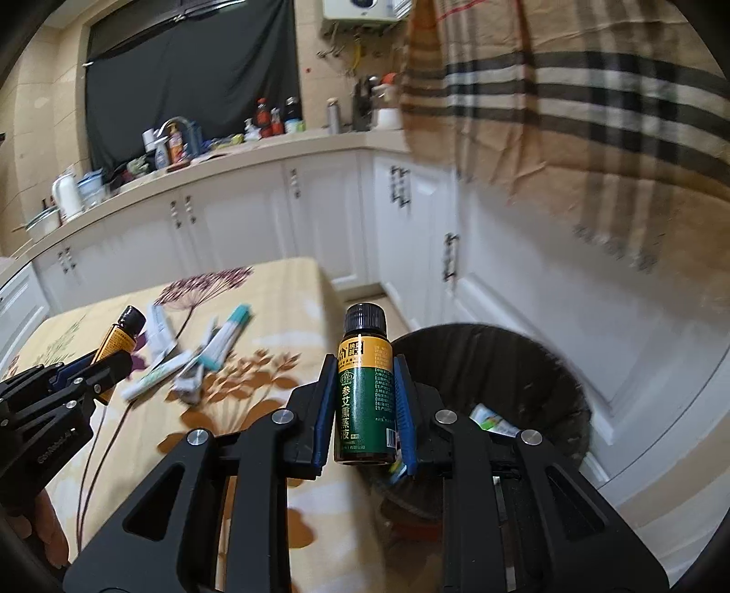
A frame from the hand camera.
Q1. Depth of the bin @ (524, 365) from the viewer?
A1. The depth is 33.1cm.

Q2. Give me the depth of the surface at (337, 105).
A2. About 124.4cm.

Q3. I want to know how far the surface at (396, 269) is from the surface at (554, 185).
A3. roughly 82.0cm

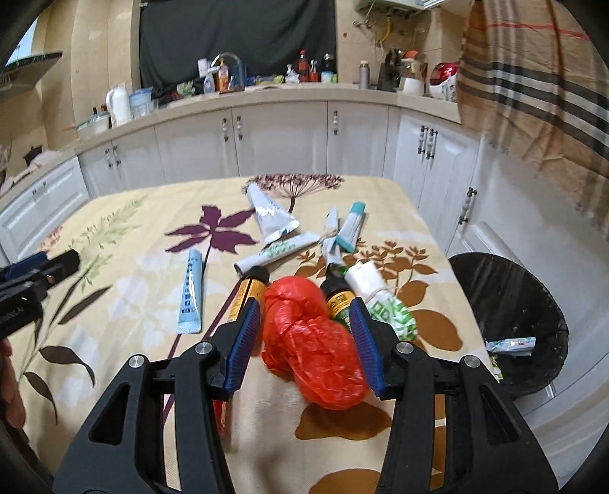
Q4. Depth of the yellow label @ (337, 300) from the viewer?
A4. The depth is 16.5cm.

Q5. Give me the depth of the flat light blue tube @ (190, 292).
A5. About 18.4cm.

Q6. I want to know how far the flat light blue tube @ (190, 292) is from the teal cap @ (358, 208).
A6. roughly 21.1cm

